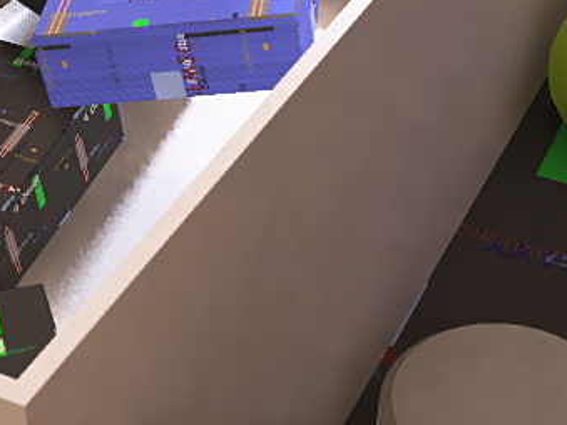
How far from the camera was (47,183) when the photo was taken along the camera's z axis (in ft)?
1.758

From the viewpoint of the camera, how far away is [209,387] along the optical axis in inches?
13.81

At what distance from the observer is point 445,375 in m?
0.459

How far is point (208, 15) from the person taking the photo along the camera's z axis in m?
0.449

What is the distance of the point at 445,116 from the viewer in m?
0.502

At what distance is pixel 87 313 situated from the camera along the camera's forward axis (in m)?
0.281

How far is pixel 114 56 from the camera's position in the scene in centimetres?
45.9

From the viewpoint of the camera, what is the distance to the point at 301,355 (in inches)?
16.45
